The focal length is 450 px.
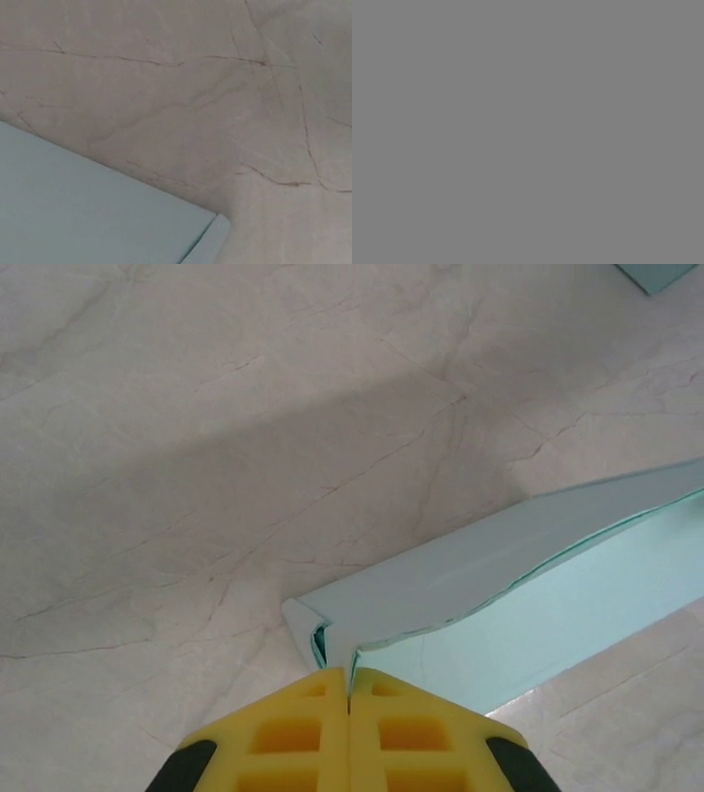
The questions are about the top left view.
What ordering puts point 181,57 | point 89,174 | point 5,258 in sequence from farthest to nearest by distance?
point 181,57
point 89,174
point 5,258

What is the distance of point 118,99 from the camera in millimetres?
219

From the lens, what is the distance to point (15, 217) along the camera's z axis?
114 millimetres

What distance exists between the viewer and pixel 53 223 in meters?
0.120

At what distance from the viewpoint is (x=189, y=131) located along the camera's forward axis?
21.2 cm

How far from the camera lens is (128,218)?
0.155 meters

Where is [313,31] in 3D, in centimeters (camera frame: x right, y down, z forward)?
(5.7, -4.2, 20.5)

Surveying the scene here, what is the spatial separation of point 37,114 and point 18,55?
0.034 metres

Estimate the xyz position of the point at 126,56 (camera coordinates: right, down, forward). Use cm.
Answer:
(-2.4, -3.6, 22.0)

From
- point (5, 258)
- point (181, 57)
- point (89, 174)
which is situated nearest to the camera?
point (5, 258)

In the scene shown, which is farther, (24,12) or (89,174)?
(24,12)

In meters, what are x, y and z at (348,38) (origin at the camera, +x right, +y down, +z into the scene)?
(0.069, -0.038, 0.202)

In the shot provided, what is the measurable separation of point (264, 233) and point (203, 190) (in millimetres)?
32

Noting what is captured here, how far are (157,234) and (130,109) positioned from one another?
8.3cm

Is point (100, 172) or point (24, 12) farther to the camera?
point (24, 12)

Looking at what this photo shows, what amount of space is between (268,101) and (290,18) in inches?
1.42

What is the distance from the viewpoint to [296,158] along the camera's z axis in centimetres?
20.4

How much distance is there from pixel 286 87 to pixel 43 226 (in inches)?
5.10

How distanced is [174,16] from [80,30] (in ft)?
0.155

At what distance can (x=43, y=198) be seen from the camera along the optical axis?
0.452ft

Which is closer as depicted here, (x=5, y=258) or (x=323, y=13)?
(x=5, y=258)

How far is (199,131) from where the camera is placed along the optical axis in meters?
0.212

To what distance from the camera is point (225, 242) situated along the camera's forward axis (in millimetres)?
207
